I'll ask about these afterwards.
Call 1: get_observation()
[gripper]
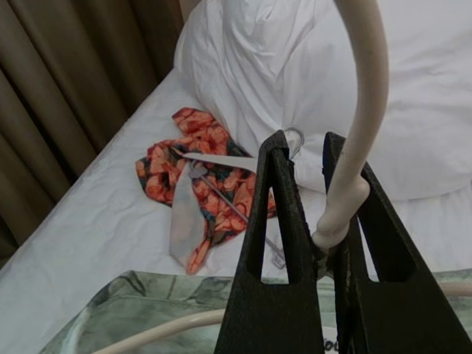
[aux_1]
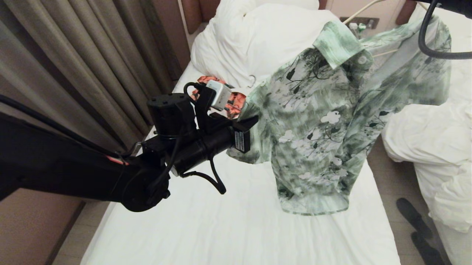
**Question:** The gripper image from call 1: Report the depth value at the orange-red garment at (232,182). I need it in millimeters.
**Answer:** 1046

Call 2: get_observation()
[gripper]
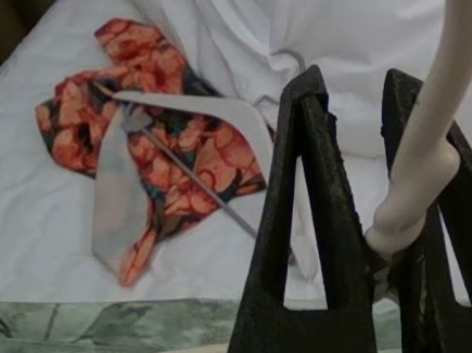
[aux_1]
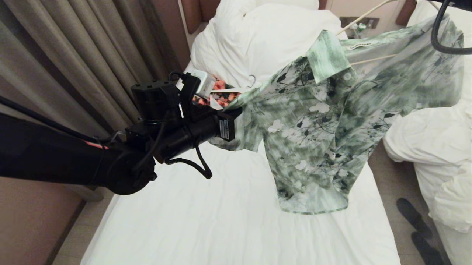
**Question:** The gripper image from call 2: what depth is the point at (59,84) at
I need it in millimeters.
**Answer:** 1144

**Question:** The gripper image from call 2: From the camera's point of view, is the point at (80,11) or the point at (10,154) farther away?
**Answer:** point at (80,11)

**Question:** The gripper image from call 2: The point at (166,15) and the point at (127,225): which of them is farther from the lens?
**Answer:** point at (166,15)

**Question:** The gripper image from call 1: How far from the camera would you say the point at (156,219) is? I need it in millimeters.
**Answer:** 1060

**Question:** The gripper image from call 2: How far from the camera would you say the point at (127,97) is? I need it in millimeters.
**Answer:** 1116

